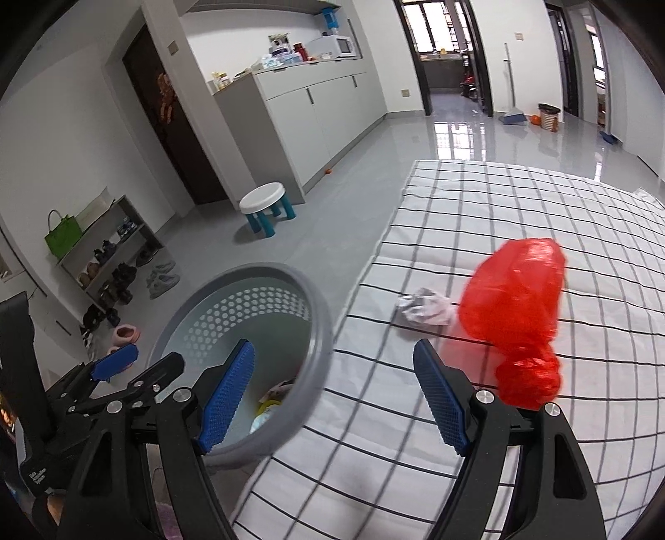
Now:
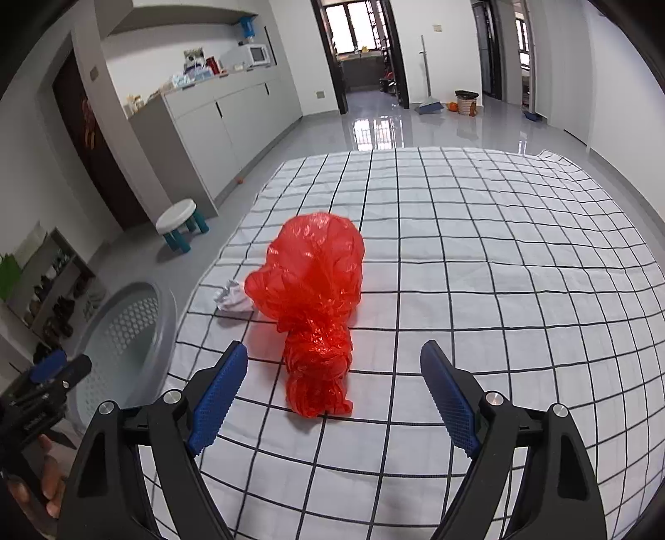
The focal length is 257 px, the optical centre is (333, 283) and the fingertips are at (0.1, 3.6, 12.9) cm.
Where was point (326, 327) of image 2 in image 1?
[547, 353]
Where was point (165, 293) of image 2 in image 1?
[313, 288]
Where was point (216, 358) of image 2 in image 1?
[402, 376]
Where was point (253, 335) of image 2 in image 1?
[446, 352]
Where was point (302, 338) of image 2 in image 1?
[533, 364]
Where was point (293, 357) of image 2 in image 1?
[525, 383]
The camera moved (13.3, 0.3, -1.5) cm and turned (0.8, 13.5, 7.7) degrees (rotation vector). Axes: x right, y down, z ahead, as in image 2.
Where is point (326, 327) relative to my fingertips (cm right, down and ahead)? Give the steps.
Match in image 1: (547, 353)
Lens distortion: too large to triangulate
Depth by eye ≈ 17.9 cm
Right of the camera = (x - centre x) * depth / focal length = (326 - 333) * 17.9 / 257 = -0.5 cm
Down from the camera = (y - centre y) * depth / focal length = (327 - 283) * 17.9 / 257 = 3.1 cm
From the fingertips = (right, down, depth) - fingertips = (-0.5, 3.1, 17.9) - (0.1, 3.6, 12.9) = (-0.6, -0.5, 5.0) cm
Between the fingers? no
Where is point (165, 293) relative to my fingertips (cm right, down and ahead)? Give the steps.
Match in image 1: (313, 288)
Lens distortion: too large to triangulate
Depth by eye ≈ 27.9 cm
Right of the camera ≈ -21.7 cm
Down from the camera ≈ 1.3 cm
From the fingertips = (right, down, depth) - fingertips = (-21.7, 1.3, 27.9) - (0.1, 3.6, 12.9) = (-21.8, -2.3, 15.0) cm
Between the fingers? no
